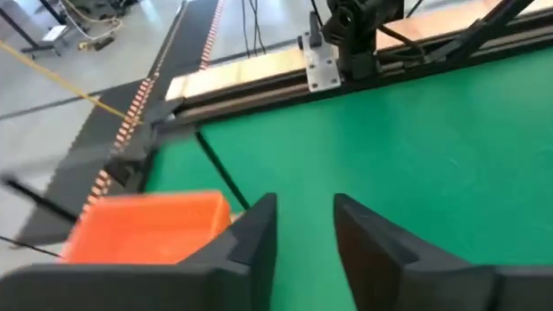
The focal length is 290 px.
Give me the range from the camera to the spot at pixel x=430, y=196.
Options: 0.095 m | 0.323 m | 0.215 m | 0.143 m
0.323 m
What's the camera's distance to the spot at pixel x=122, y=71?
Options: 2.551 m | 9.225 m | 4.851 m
2.551 m
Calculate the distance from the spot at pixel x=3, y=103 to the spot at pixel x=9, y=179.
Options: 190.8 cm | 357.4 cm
357.4 cm
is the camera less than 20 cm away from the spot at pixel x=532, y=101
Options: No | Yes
No
